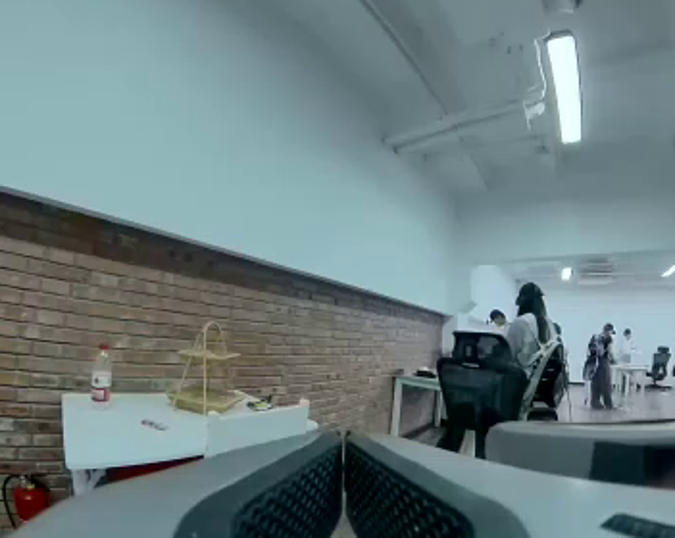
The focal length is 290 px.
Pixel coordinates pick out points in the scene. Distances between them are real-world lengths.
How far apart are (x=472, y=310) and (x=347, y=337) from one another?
2085 millimetres

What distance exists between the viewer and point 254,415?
767 millimetres

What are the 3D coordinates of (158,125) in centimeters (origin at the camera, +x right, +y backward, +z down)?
(-74.6, -105.8, -61.3)

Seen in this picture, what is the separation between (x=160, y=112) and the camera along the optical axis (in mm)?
1060

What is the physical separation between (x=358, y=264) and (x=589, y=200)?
2809mm

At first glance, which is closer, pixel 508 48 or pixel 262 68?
pixel 262 68

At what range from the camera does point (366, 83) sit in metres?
2.21

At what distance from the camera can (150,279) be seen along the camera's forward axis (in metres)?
1.13

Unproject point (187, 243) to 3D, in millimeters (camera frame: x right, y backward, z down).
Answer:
(-696, -1269, -127)

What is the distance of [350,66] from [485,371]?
7.648 feet

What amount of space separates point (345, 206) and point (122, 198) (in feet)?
4.36

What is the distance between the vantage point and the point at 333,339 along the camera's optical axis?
1974 mm

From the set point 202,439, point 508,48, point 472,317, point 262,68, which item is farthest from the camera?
point 472,317

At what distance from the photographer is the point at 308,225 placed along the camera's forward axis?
5.531ft

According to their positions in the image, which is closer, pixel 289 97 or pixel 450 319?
pixel 289 97

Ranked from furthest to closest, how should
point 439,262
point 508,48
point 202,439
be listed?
point 439,262, point 508,48, point 202,439

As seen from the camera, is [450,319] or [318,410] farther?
[450,319]

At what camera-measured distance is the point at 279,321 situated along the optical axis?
164.3 centimetres

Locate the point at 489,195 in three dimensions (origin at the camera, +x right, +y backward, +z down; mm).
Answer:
(1894, -3377, -948)

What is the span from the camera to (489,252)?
10.682 ft

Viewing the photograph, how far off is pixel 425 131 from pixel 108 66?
2.17 meters

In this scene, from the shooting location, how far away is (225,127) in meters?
1.30

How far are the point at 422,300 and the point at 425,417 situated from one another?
4.670 ft
